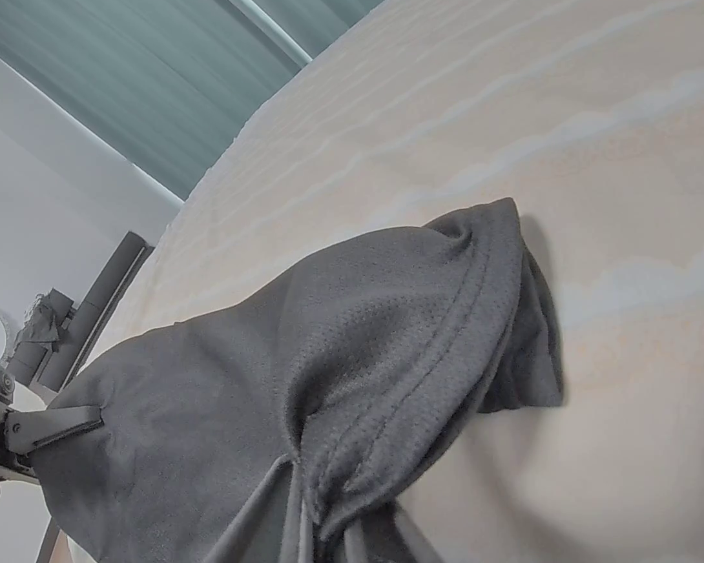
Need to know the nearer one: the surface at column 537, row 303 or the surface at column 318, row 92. That would be the surface at column 537, row 303.
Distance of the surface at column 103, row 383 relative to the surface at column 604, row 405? The distance is about 25.8 cm.
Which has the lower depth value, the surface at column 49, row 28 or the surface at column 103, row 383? The surface at column 103, row 383 is nearer the lens.
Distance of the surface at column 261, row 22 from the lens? Maybe 125.2 cm.
